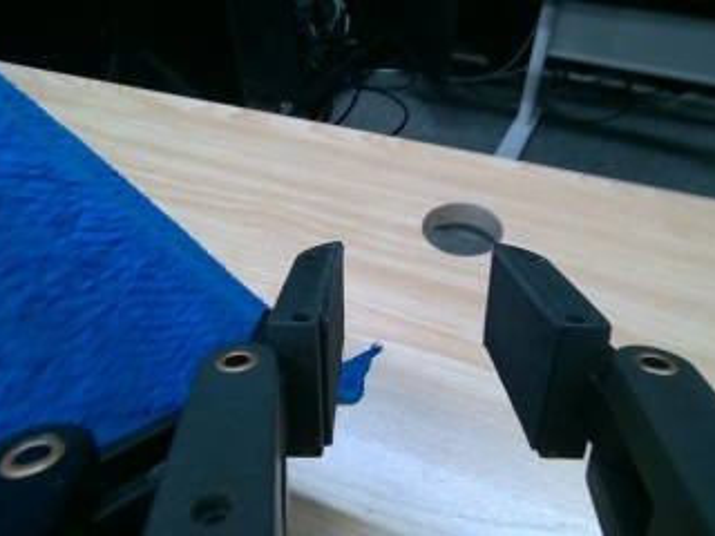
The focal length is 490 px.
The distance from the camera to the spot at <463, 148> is 57.9 in.
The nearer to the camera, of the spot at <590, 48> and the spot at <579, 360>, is the spot at <579, 360>.
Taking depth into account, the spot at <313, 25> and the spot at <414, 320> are 59.1 in apart.
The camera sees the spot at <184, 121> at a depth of 16.2 in.
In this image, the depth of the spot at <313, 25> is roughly 59.9 in.
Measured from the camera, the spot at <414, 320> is 10.0 in away.
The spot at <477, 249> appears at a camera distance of 11.4 in.
